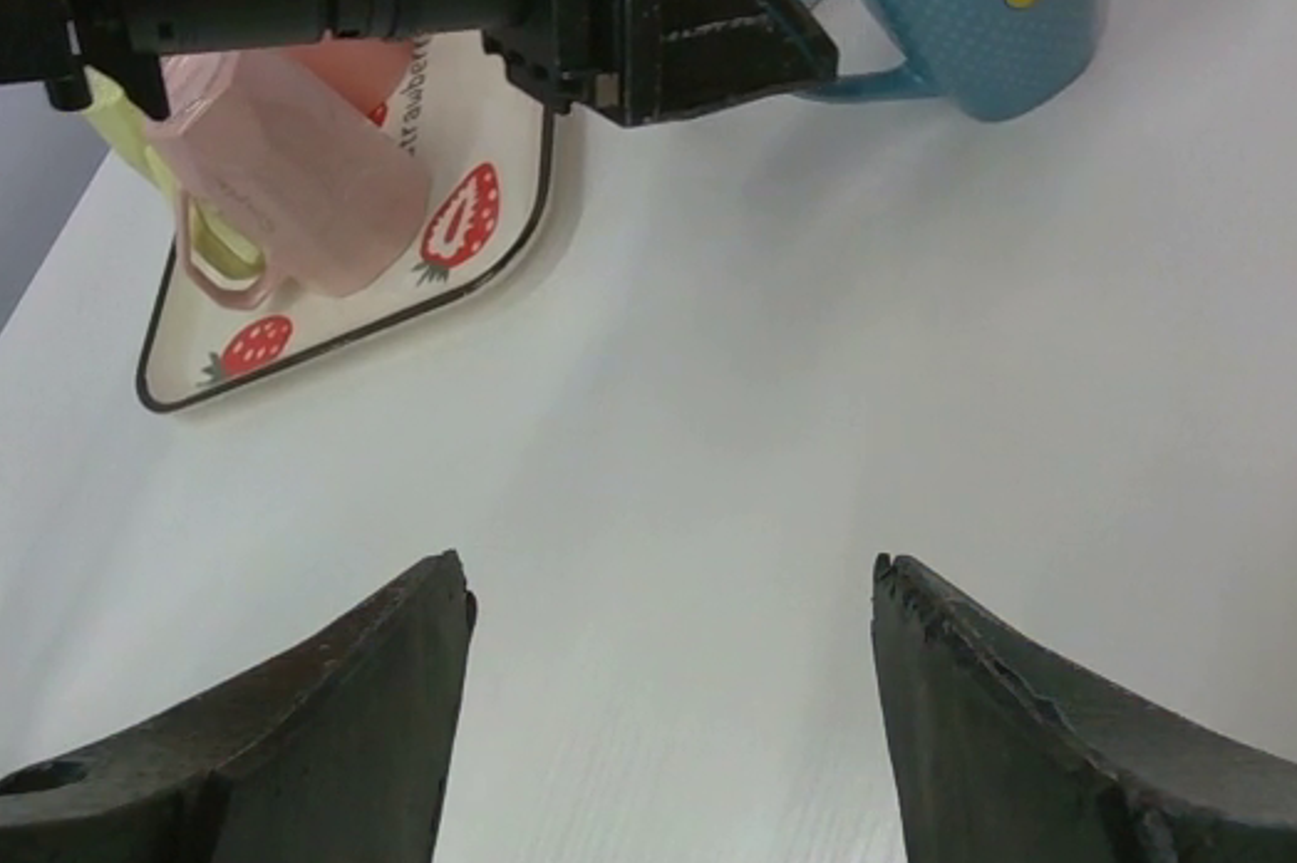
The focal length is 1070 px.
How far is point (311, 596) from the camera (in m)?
0.451
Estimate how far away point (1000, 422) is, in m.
0.332
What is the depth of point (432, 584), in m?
0.130
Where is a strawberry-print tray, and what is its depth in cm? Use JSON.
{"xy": [467, 120], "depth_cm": 54.4}
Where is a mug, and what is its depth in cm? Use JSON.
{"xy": [291, 174], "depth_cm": 47.1}
